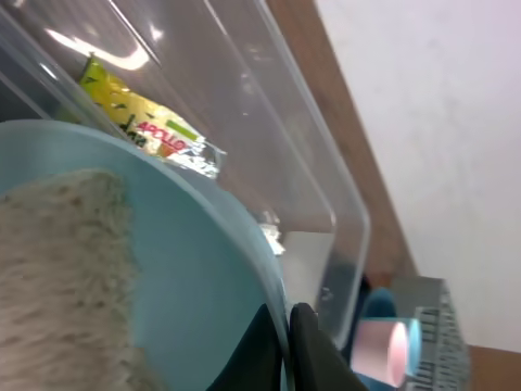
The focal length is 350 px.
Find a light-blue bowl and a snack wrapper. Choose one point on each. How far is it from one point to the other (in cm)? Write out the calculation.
Light-blue bowl: at (210, 278), depth: about 11.8 cm
Snack wrapper: at (159, 130), depth: about 22.8 cm
Difference across the image: about 9.0 cm
Depth difference = 22.8 - 11.8 = 11.0 cm
Straight-line distance = sqrt(difference across the image^2 + depth difference^2) = sqrt(9.0^2 + 11.0^2) = 14.2 cm
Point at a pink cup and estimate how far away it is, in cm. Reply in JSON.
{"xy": [381, 342], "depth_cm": 42.1}
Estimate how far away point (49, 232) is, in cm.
11.3
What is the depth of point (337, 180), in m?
0.30
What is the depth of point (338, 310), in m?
0.29
